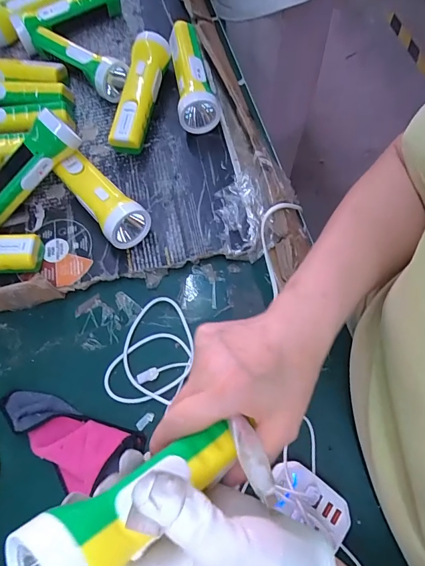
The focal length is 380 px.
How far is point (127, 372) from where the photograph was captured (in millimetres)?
403

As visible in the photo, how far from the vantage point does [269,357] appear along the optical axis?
252 mm

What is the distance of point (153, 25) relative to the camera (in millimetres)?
596

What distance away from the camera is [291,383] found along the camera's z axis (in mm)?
254

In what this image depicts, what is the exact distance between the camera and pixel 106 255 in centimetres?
45.1

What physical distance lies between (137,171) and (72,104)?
158mm

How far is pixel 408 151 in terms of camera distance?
1.019 feet

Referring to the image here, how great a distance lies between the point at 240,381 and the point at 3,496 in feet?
0.988

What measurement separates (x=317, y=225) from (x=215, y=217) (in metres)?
1.185

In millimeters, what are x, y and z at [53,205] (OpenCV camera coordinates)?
(-205, -101, 487)

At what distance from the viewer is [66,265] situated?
44.4cm

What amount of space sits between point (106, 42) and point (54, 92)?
157 mm

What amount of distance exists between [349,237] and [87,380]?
0.989ft

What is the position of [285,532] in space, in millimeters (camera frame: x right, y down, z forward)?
(41, 139, 209)

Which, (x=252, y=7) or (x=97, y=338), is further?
(x=252, y=7)

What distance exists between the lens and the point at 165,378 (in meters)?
0.396

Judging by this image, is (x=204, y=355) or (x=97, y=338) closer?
(x=204, y=355)

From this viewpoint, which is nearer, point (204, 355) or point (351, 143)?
point (204, 355)

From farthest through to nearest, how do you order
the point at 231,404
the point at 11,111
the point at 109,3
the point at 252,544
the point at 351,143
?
the point at 351,143
the point at 109,3
the point at 11,111
the point at 231,404
the point at 252,544

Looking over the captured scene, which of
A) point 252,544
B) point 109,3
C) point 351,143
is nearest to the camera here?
point 252,544

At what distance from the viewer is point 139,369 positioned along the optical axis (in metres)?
0.403

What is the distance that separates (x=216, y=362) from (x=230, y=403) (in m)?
0.027

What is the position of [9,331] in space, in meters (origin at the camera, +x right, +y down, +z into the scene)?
(-0.234, 0.056, 0.435)
